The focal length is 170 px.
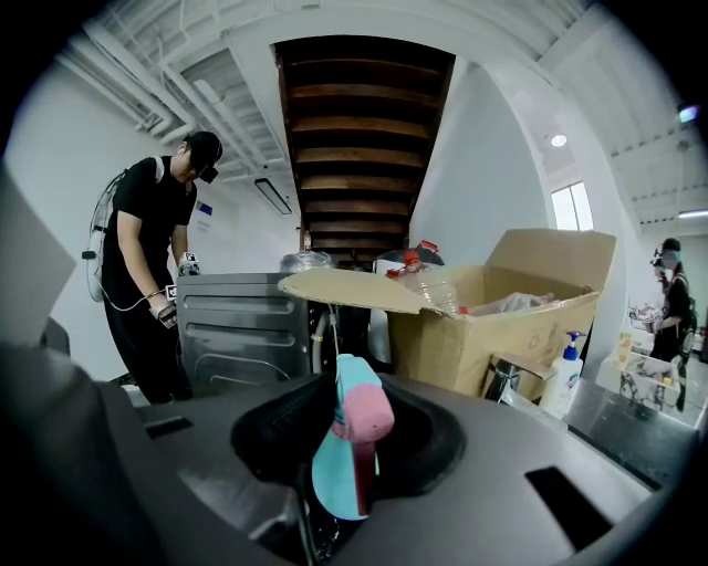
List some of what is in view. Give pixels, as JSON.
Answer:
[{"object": "bottle", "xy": [344, 449]}]

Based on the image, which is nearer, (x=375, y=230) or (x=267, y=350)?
(x=267, y=350)

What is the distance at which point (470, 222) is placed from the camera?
3.145ft

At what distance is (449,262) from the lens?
1.236 meters

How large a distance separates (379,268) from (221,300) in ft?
3.324

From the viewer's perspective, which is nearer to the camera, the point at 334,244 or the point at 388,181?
the point at 388,181

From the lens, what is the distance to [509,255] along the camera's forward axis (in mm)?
593

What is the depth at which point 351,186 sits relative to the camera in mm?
1443

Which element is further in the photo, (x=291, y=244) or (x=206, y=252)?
(x=291, y=244)

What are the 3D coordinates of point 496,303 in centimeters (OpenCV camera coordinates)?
(43.9, 5.1, 42.7)

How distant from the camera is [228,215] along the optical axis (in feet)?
6.257

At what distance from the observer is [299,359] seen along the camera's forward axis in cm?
43.4

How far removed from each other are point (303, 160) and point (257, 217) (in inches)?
70.27

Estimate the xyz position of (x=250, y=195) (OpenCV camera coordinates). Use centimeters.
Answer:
(-169.6, -150.2, 227.2)

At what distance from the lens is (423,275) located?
1.833 feet

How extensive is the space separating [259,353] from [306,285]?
338mm

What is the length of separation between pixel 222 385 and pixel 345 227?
183.4 centimetres

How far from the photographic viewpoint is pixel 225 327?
429 mm
